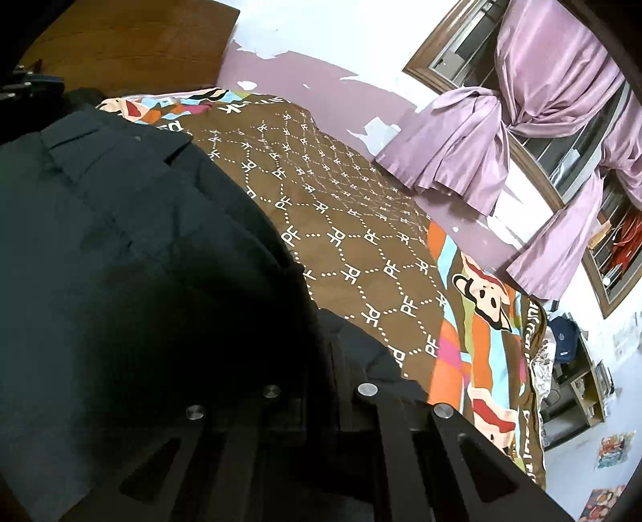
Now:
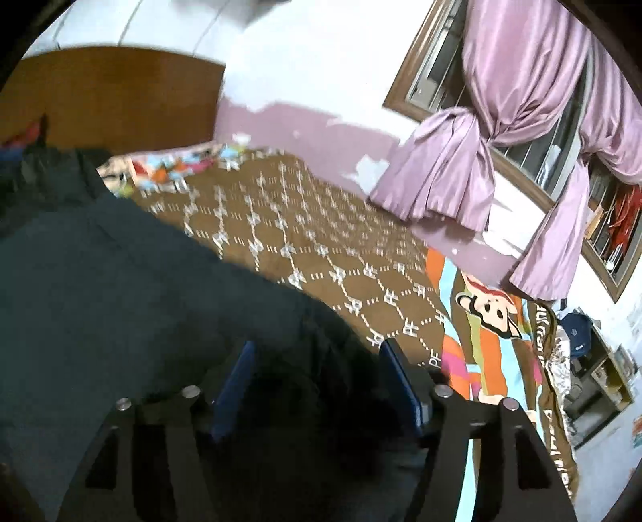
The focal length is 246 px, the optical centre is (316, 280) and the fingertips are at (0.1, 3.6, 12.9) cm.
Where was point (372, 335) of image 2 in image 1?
[368, 310]
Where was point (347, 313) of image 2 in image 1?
[342, 281]
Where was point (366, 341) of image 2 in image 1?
[359, 316]
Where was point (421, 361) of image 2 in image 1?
[417, 347]
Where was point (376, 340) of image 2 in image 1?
[372, 316]
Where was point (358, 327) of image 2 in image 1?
[353, 298]
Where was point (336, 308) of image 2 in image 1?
[331, 273]
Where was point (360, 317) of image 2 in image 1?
[357, 288]
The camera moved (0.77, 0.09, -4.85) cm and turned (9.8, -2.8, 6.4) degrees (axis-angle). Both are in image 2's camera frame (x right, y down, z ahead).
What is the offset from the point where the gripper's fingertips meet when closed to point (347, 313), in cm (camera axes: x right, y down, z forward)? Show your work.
In image 1: (342, 281)
Lens distortion: small
Without the rotation = (342, 281) rotated by (-9.8, 2.8, -6.4) degrees = (357, 320)
Parallax in x = 357 − 347 = 10 px
Pixels from centre = 357 − 316 = 41 px
Depth = (focal length × move right − pixels from centre × move ahead) ÷ parallax = (246 × 0.77 − 41 × (-4.85)) ÷ 10 = (189.42 − (-198.85)) ÷ 10 = 388.27 ÷ 10 = 38.8 cm
Right of the camera = (x − centre x) × depth ÷ focal length = (347 − 316) × 38.8 ÷ 246 = 4.9 cm
Down from the camera = (y − centre y) × depth ÷ focal length = (313 − 280) × 38.8 ÷ 246 = 5.2 cm
From the fingertips = (right, down, depth) − fingertips = (4.9, 5.2, 38.8) − (0.1, 3.6, 12.9) = (4.8, 1.6, 25.9) cm
Would closing now pinch that exact spot? no
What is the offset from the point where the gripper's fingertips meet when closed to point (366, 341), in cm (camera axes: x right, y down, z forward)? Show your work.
In image 1: (359, 316)
Lens distortion: too large to triangulate
Estimated depth ≈ 35.6 cm
Right of the camera ≈ 7.5 cm
Down from the camera ≈ 9.1 cm
From the fingertips = (right, down, depth) − fingertips = (7.5, 9.1, 35.6) − (0.1, 3.6, 12.9) = (7.4, 5.5, 22.7) cm
Would closing now pinch that exact spot? no
